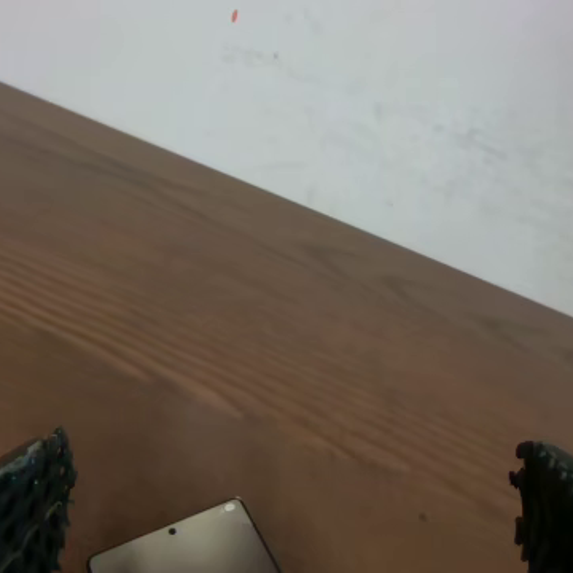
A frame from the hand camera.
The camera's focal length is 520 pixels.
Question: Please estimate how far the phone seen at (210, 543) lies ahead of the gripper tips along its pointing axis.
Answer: Close to 0.090 m.

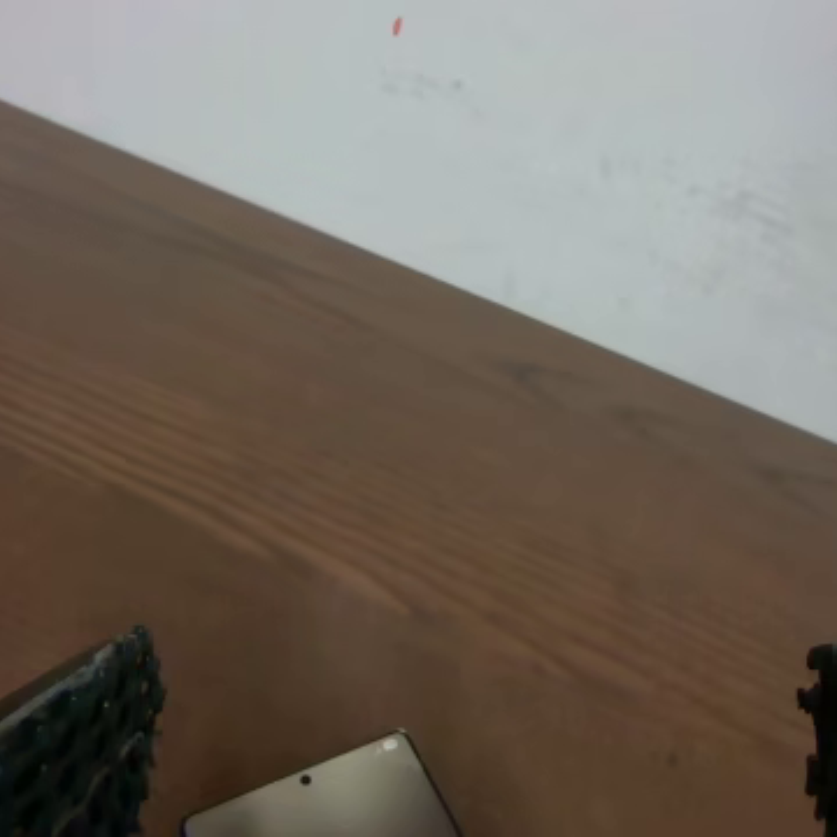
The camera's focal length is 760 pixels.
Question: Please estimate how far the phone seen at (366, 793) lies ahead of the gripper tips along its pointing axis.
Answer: Close to 0.090 m.

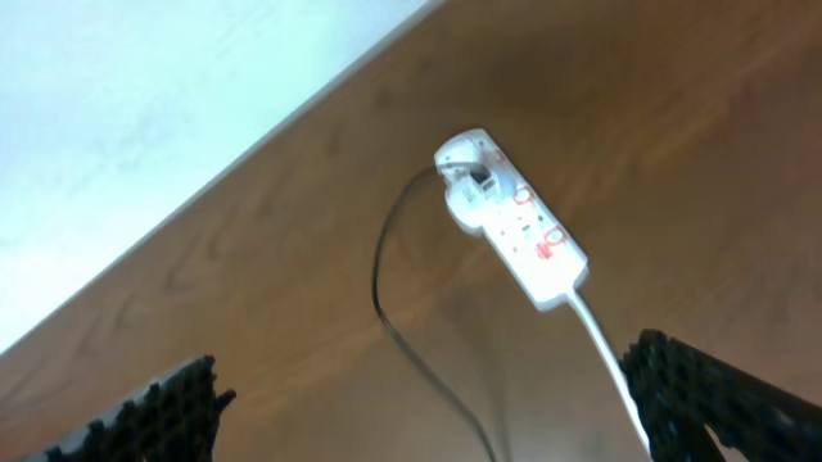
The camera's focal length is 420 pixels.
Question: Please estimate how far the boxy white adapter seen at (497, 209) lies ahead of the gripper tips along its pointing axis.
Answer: Close to 0.340 m.

